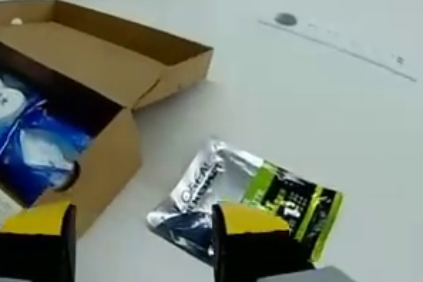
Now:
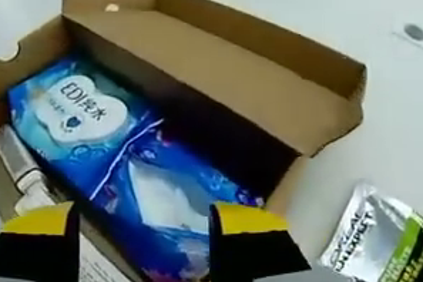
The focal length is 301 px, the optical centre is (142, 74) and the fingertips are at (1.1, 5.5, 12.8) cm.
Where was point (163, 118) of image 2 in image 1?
[46, 99]
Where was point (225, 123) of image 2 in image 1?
[83, 95]
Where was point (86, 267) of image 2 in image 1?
out of view
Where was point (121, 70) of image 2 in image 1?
[19, 68]
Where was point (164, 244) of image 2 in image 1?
[39, 178]
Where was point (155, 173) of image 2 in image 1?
[39, 135]
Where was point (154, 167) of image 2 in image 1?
[38, 131]
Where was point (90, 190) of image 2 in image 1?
out of view
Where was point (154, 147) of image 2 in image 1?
[40, 119]
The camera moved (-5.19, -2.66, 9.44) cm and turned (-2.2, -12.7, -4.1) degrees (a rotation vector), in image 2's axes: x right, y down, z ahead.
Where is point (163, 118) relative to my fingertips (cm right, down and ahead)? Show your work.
Same point in image 1: (46, 99)
Lens distortion: too large to triangulate
Estimated depth ≈ 25.0 cm
Right of the camera = (x − centre x) × depth ÷ focal length = (163 − 142) × 25.0 ÷ 301 = 1.7 cm
Down from the camera = (y − centre y) × depth ÷ focal length = (118 − 74) × 25.0 ÷ 301 = 3.7 cm
From the fingertips = (right, down, depth) − fingertips = (1.7, 3.7, 25.0) − (1.1, 5.5, 12.8) = (0.6, -1.8, 12.2) cm
Between the fingers? no
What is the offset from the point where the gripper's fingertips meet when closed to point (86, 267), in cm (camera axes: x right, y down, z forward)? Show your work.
Same point in image 1: out of view, so can't triangulate
Estimated depth ≈ 15.0 cm
Right of the camera ≈ -3.3 cm
Down from the camera ≈ 11.4 cm
From the fingertips = (right, down, depth) − fingertips = (-3.3, 11.4, 15.0) − (1.1, 5.5, 12.8) = (-4.4, 5.9, 2.2) cm
Between the fingers? no
